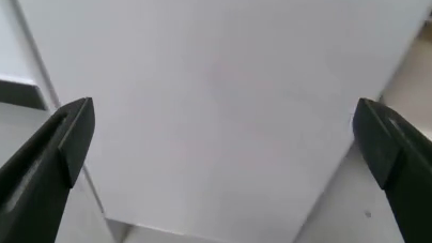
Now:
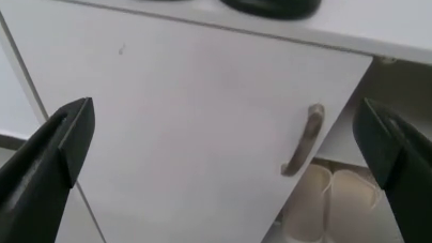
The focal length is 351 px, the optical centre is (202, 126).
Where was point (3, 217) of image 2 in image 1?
on the gripper
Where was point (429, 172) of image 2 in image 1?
on the gripper
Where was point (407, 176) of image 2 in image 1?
on the gripper
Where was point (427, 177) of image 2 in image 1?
on the gripper
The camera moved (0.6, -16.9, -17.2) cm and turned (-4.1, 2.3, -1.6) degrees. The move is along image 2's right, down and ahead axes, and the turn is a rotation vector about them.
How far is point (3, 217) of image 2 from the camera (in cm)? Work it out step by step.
Match in image 1: it moves with the camera, so can't triangulate
Depth ≈ 7.3 cm
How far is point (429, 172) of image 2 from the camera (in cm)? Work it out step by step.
Match in image 1: it moves with the camera, so can't triangulate
Depth ≈ 8.8 cm
